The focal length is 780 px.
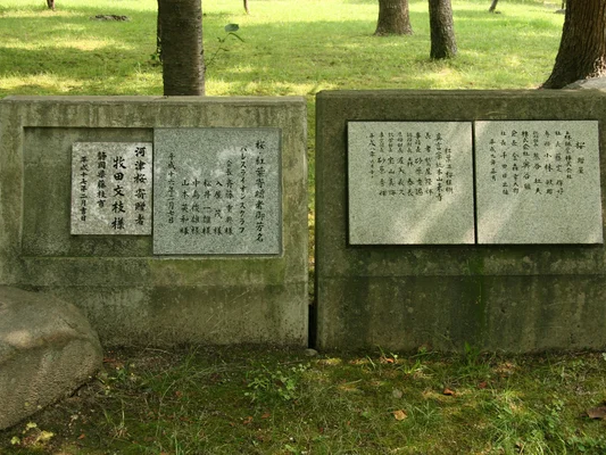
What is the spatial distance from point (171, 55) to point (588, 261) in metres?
4.19

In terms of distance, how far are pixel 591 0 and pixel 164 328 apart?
778cm

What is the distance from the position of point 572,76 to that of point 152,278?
299 inches

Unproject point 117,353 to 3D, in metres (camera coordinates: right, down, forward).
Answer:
(-1.18, 0.80, 4.97)

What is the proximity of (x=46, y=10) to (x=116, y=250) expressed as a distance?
69.4 feet

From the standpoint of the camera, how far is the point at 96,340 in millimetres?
4627

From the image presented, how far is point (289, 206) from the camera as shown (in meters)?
4.99

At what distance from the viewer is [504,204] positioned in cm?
502

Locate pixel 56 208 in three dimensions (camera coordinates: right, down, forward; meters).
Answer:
(-1.56, -0.12, 4.95)

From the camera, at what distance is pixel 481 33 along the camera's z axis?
20247 millimetres

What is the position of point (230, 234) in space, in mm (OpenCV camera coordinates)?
(-464, 47, 4982)

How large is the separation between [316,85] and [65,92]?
12.4 feet

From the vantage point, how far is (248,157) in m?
5.00

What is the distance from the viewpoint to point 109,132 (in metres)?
4.96

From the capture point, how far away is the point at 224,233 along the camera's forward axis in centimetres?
498

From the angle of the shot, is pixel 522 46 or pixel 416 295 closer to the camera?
pixel 416 295

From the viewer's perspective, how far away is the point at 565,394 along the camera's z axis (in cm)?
464

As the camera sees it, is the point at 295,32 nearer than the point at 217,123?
No

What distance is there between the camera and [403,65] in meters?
14.5

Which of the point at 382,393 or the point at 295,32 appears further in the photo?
the point at 295,32

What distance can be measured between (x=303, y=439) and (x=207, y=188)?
1.73m
